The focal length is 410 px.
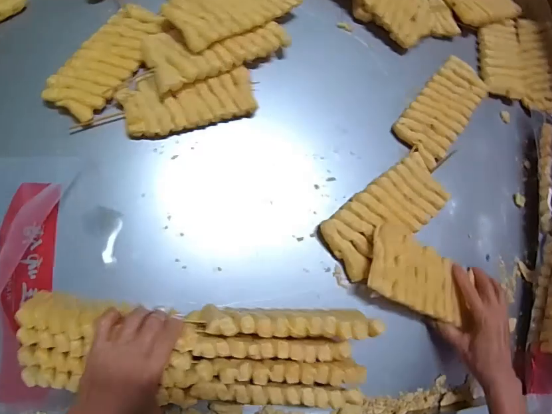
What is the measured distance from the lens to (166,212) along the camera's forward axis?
16.55 inches

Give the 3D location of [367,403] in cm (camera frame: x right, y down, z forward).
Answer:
(10.7, 22.4, 42.4)

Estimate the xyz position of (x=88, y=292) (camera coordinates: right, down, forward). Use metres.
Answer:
(-0.202, 0.089, 0.401)

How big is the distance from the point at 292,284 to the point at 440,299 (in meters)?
0.171

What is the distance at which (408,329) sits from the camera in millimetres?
459

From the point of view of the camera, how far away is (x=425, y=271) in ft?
1.421

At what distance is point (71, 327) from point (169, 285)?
12.3 centimetres

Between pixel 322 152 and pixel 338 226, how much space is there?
0.091 meters

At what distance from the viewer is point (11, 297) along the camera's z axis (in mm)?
370

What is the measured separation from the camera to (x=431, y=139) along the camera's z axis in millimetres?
488

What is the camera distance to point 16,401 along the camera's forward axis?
0.338 metres

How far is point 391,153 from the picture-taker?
48.9 centimetres

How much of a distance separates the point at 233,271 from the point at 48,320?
197 mm

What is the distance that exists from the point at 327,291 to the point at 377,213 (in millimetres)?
103

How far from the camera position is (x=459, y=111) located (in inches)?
19.91

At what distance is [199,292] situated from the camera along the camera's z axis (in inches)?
16.45

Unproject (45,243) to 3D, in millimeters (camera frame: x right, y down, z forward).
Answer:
(-251, 36, 393)
